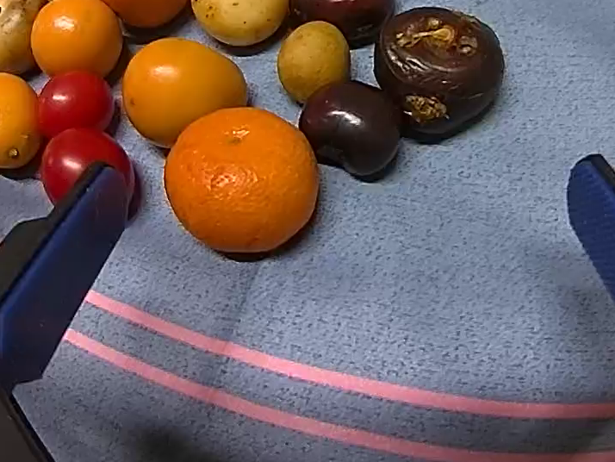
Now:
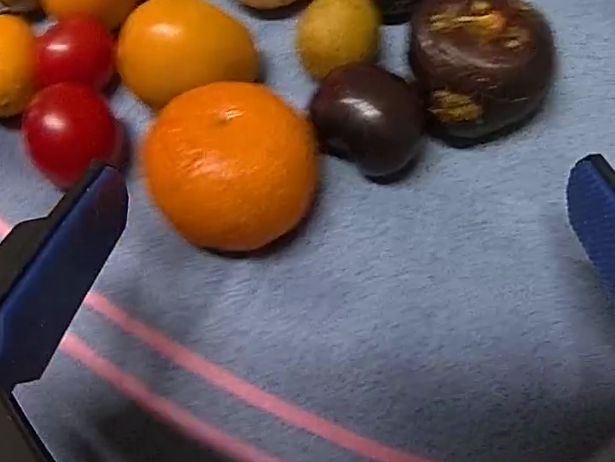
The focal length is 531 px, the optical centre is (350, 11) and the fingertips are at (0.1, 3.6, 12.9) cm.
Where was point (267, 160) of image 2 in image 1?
[281, 166]
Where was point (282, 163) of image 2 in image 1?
[293, 168]
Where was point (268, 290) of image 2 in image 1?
[294, 280]
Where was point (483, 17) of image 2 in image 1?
[438, 31]
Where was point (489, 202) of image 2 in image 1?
[464, 185]
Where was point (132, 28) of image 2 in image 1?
[133, 72]
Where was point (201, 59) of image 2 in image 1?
[201, 93]
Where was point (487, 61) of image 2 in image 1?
[448, 66]
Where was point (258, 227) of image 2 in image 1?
[278, 226]
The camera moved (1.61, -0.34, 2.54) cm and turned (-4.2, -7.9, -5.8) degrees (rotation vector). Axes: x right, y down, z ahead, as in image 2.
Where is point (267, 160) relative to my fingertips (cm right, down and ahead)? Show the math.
In image 1: (281, 166)
Lens distortion: small
Without the rotation = (281, 166) rotated by (4.2, 7.9, 5.8) degrees = (342, 119)
Parallax in x = 342 − 267 = 75 px
Pixels from centre = 342 − 350 = -8 px
Depth = (focal length × move right − pixels from centre × move ahead) ÷ parallax = (531 × 1.61 − (-8) × 2.54) ÷ 75 = (854.91 − (-20.32)) ÷ 75 = 875.23 ÷ 75 = 11.7 cm
Right of the camera = (x − centre x) × depth ÷ focal length = (267 − 350) × 11.7 ÷ 531 = -1.8 cm
Down from the camera = (y − centre y) × depth ÷ focal length = (160 − 11) × 11.7 ÷ 531 = 3.3 cm
From the fingertips = (right, down, depth) − fingertips = (-1.8, 3.3, 11.7) − (0.1, 3.6, 12.9) = (-1.9, -0.3, -1.2) cm
Is that point where the fingertips would close? maybe
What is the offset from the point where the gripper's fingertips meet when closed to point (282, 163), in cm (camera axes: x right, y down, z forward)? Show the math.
In image 1: (293, 168)
Lens distortion: small
Without the rotation = (293, 168) rotated by (4.2, 7.9, 5.8) degrees = (353, 123)
Parallax in x = 353 − 282 = 71 px
Pixels from centre = 353 − 350 = 3 px
Depth = (focal length × move right − pixels from centre × move ahead) ÷ parallax = (531 × 1.61 − 3 × 2.54) ÷ 71 = (854.91 − 7.62) ÷ 71 = 847.29 ÷ 71 = 11.9 cm
Right of the camera = (x − centre x) × depth ÷ focal length = (282 − 350) × 11.9 ÷ 531 = -1.5 cm
Down from the camera = (y − centre y) × depth ÷ focal length = (163 − 11) × 11.9 ÷ 531 = 3.4 cm
From the fingertips = (right, down, depth) − fingertips = (-1.5, 3.4, 11.9) − (0.1, 3.6, 12.9) = (-1.6, -0.2, -1.0) cm
Is that point where the fingertips would close? yes
